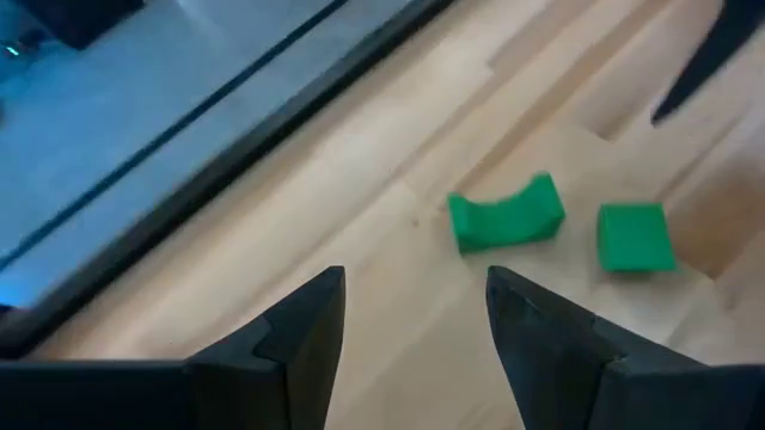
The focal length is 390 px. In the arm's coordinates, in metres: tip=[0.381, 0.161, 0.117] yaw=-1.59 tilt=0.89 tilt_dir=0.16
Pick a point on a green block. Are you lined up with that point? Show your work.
Green block: pixel (519, 220)
Going straight down, the gripper lands at: (453, 361)
Offset right in the image: about 0.047 m
Offset up in the image: about 0.076 m
Image right, in the arm's axes = (cos(yaw), sin(yaw)) = (cos(-1.59), sin(-1.59)) = (-0.019, -1.000)
Image up, in the arm's axes = (-sin(yaw), cos(yaw)) = (1.000, -0.019)
Move = offset right * image right + offset up * image up = 0.047 * (-0.019, -1.000) + 0.076 * (1.000, -0.019) = (0.075, -0.048) m
Target = tip + move = (0.381, 0.161) + (0.075, -0.048) = (0.456, 0.113) m
Distance to move = sqrt(0.075^2 + (-0.048)^2) = 0.089 m
Lined up (within 0.02 m)? 0.089 >= 0.02, so no
